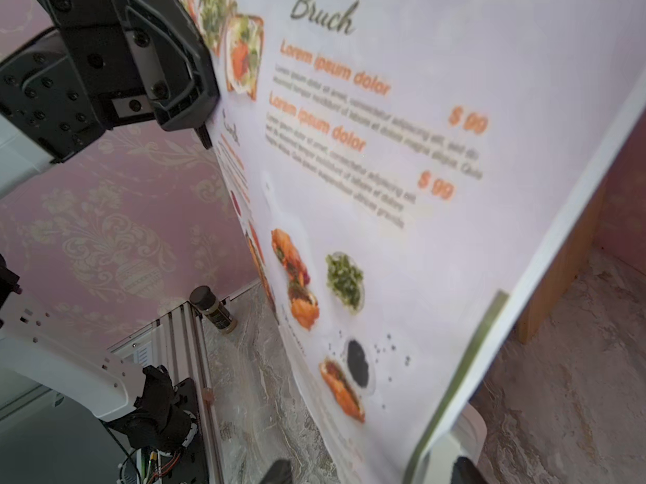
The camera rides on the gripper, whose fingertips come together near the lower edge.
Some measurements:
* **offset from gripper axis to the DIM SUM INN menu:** right by 11 millimetres; up by 85 millimetres
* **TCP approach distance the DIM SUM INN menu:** 9 millimetres
